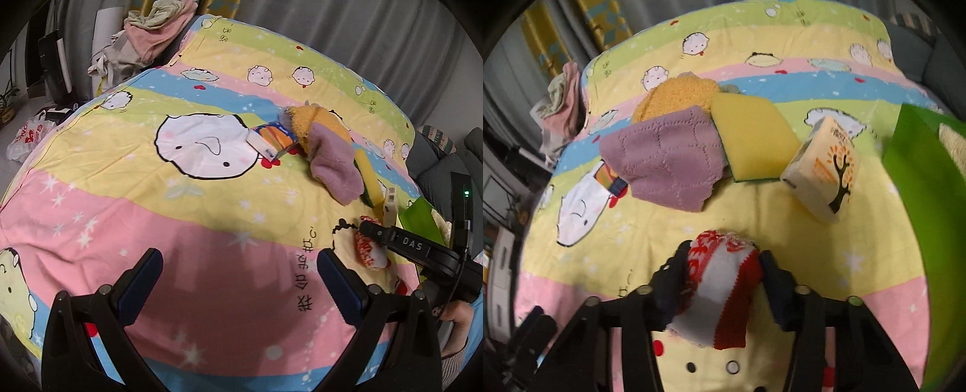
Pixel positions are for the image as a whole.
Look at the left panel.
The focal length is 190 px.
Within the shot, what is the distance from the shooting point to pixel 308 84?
486mm

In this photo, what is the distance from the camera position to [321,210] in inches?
8.92

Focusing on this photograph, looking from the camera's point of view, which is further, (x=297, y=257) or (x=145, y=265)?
(x=297, y=257)

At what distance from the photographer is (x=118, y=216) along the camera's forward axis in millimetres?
137

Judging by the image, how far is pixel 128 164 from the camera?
175 millimetres

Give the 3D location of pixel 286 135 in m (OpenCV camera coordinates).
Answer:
(0.068, -0.096, 0.270)

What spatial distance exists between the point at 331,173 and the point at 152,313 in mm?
254

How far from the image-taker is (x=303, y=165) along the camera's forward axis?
0.917 ft

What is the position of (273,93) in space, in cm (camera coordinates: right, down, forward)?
(9.1, -29.8, 46.5)

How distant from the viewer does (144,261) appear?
8.6 centimetres

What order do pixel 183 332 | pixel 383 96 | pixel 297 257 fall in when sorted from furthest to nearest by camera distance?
pixel 383 96 > pixel 297 257 > pixel 183 332

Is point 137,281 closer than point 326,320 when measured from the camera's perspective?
Yes

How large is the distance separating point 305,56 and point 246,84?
9.69 inches

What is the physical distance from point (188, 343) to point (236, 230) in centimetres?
11.0

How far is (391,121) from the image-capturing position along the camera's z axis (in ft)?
1.71

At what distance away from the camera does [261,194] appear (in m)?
0.21

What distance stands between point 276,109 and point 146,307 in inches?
16.66

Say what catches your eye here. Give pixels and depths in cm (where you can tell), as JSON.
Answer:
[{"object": "striped cartoon blanket", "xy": [121, 193], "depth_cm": 15.2}, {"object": "grey sofa", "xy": [447, 163]}]
